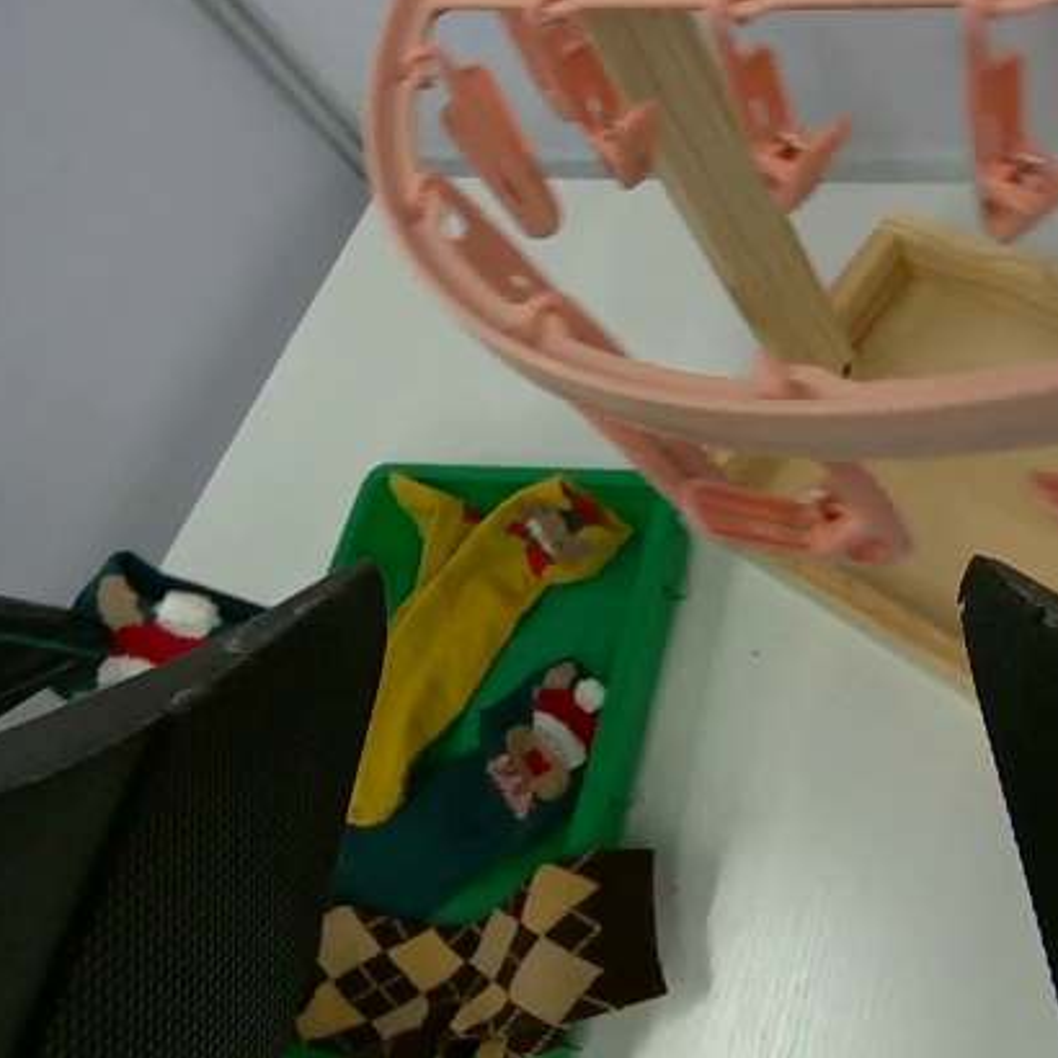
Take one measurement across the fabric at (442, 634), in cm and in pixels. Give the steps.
True size ≈ 7.1 cm
Edge pixels: (406, 603), (486, 672)
Size in pixels = √((486 - 406)² + (672 - 603)²) = 106 px
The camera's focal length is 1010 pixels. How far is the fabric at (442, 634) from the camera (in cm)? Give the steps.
Depth = focal length · true size / size in pixels = 1010 · 7.1 / 106 = 67.7 cm
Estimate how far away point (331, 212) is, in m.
1.016
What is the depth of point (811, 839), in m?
0.532
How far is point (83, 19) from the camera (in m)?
0.782
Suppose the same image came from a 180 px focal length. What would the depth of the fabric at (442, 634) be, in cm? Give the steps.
Depth = focal length · true size / size in pixels = 180 · 7.1 / 106 = 12.1 cm
